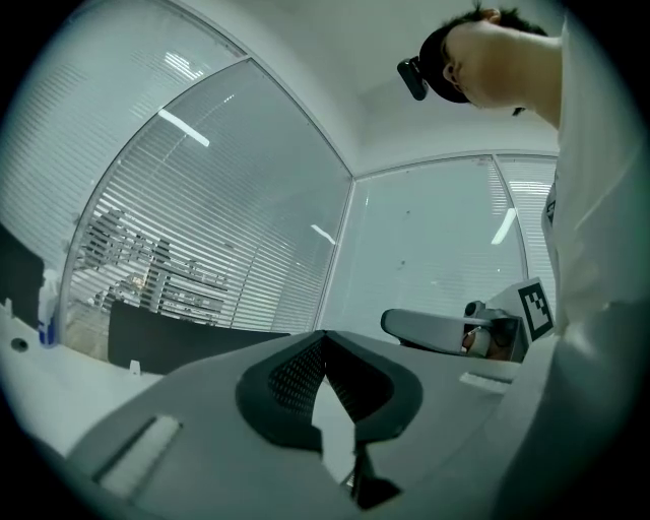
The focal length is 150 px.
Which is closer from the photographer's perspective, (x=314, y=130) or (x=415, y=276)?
(x=415, y=276)

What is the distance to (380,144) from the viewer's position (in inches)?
52.95

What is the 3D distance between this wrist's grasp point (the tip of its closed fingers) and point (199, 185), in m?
0.716

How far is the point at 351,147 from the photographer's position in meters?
1.347

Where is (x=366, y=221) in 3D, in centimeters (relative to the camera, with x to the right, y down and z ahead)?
(31.1, -26.8, 111.6)

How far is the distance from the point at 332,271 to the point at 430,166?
3.691ft

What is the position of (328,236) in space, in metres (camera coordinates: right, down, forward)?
(0.027, -0.158, 1.121)

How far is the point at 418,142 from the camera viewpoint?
3.526 ft

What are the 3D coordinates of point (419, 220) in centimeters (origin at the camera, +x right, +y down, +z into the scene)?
(60.2, -23.2, 86.6)

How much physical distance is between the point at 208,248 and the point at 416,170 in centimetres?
143.7

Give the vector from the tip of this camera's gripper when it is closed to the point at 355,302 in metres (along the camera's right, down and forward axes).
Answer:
(0.188, 0.230, 0.824)

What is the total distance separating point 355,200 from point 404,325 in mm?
1288

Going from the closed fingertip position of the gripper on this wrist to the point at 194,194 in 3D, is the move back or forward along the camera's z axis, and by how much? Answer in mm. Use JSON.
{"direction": "forward", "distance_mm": 358}

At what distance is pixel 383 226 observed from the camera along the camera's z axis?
39.84 inches

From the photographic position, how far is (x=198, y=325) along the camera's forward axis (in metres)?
0.463

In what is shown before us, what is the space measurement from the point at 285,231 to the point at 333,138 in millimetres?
956

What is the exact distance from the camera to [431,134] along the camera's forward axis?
3.351ft

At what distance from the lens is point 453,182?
796mm

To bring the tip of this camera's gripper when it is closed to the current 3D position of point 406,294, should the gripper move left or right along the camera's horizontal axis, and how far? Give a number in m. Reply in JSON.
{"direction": "right", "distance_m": 0.443}

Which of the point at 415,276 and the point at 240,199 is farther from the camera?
the point at 415,276

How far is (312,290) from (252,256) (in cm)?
47.4

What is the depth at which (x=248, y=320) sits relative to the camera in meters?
0.661

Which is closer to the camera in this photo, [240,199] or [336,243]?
[240,199]

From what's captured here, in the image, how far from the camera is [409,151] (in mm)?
1103

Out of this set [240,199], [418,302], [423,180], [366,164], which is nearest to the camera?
[240,199]

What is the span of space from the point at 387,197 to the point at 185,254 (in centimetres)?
125.9

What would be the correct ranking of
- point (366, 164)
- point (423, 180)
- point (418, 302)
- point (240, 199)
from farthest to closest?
point (366, 164) > point (423, 180) > point (418, 302) > point (240, 199)
